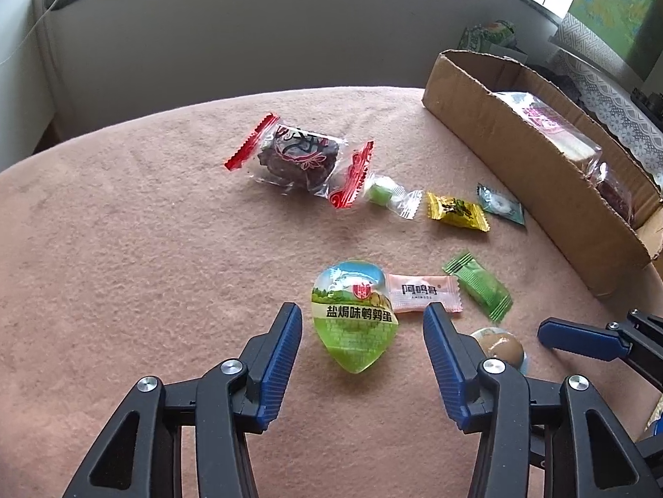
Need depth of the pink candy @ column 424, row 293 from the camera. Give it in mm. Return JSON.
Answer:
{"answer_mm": 154}
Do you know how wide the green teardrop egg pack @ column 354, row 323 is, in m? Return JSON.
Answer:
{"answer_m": 0.036}
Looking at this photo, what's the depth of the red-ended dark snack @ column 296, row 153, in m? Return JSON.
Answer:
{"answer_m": 0.168}
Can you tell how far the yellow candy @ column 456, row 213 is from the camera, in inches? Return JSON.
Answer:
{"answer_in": 7.4}
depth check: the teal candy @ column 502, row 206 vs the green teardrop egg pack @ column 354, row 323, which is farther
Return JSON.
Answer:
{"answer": "teal candy"}
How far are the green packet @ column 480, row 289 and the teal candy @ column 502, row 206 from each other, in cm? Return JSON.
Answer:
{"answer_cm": 8.1}
